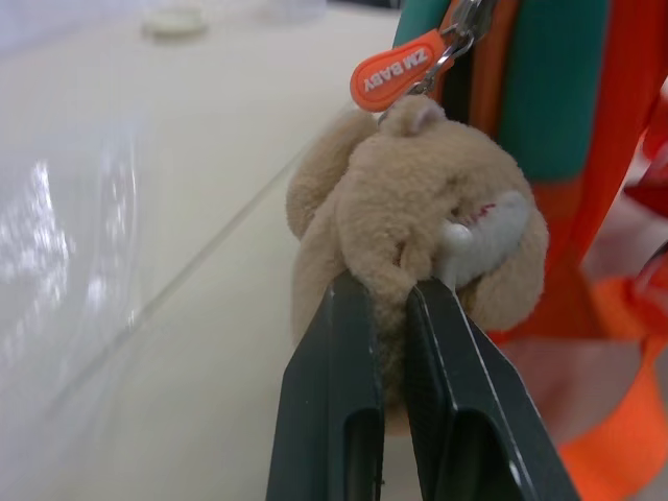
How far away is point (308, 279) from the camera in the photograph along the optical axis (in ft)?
0.319

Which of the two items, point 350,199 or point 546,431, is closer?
point 546,431

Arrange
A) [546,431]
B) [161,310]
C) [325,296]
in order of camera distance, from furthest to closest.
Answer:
[161,310] → [325,296] → [546,431]

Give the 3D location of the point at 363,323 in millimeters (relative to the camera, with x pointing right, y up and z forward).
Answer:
(5, -12, 68)

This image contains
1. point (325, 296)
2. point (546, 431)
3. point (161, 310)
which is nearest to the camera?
point (546, 431)

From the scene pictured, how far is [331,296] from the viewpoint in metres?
0.075

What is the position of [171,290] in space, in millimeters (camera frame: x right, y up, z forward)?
(-104, -25, 263)

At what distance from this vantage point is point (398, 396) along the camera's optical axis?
7.8cm

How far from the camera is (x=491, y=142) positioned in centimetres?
9.7

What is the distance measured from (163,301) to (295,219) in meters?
0.165

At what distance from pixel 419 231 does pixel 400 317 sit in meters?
0.019

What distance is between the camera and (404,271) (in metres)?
0.084

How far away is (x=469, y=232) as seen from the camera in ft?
0.287

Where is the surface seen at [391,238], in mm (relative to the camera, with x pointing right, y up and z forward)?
(12, 3, 85)

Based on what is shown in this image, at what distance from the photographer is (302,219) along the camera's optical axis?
0.126m

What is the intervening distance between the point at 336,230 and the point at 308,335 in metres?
0.029

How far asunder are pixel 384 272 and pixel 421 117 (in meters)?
0.039

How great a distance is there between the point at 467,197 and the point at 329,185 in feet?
0.130

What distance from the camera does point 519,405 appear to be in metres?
0.058

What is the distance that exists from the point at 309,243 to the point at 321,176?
0.086 ft

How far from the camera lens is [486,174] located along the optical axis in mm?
92

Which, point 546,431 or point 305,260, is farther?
point 305,260
